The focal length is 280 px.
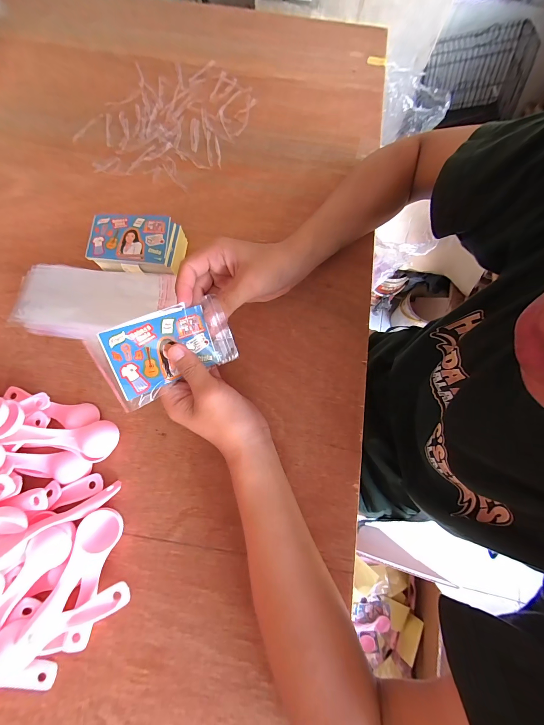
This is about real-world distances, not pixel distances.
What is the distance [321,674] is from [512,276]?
334 millimetres

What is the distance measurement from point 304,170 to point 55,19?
0.586m

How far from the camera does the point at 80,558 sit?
9.92 inches

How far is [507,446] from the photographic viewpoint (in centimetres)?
21.1

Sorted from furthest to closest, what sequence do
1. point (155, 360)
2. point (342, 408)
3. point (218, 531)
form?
point (342, 408) > point (218, 531) > point (155, 360)

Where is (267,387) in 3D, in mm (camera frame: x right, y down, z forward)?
(-5, 29, 318)

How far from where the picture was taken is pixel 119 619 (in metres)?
0.253

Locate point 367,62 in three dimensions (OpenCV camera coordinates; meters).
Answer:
(0.177, -0.553, 0.509)

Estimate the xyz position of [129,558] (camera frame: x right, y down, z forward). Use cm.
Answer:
(-13.8, 19.0, 26.8)

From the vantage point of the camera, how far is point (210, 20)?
528 mm

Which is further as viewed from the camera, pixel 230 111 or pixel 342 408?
pixel 230 111

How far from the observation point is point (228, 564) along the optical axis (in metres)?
0.267

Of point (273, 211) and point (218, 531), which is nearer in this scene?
point (218, 531)

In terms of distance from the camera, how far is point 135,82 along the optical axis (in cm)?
47.0

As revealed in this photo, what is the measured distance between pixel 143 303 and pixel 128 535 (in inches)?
9.80

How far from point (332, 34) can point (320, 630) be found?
869 mm

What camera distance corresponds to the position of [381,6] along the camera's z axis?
2.123 feet

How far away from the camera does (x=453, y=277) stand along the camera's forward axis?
1082 millimetres

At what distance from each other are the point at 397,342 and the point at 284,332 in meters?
0.266

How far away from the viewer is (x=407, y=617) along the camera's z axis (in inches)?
28.45

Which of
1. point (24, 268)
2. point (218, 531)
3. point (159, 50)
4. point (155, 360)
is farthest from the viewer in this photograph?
point (159, 50)

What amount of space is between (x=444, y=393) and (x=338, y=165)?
368 mm
